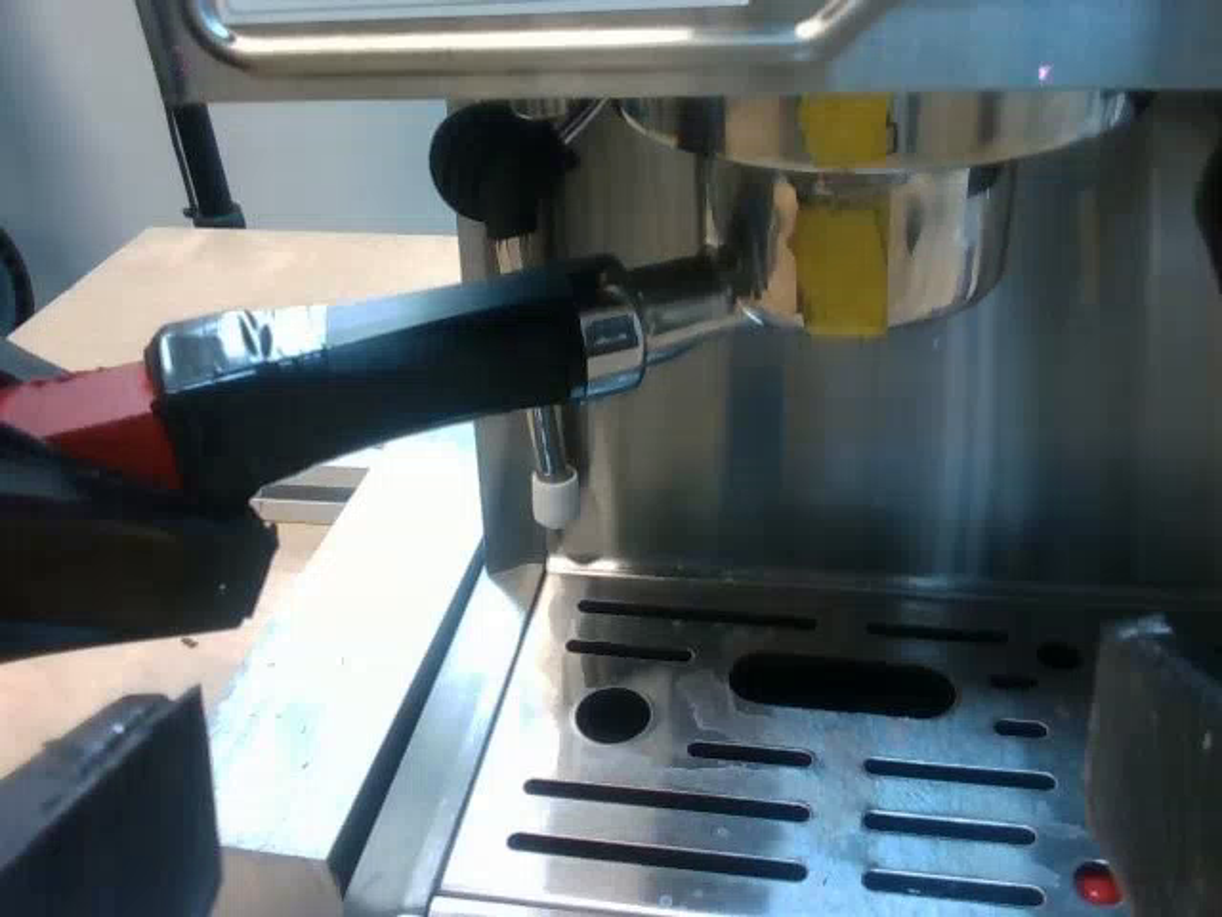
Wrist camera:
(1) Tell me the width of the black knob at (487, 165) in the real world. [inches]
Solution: 1.2 inches
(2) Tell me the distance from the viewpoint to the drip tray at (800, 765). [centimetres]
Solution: 27.5 centimetres
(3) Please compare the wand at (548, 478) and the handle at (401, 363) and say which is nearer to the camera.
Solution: the handle
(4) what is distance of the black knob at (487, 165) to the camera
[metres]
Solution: 0.264 metres
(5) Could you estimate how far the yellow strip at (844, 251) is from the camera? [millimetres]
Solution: 201 millimetres
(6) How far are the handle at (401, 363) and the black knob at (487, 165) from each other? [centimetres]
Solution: 8.4 centimetres
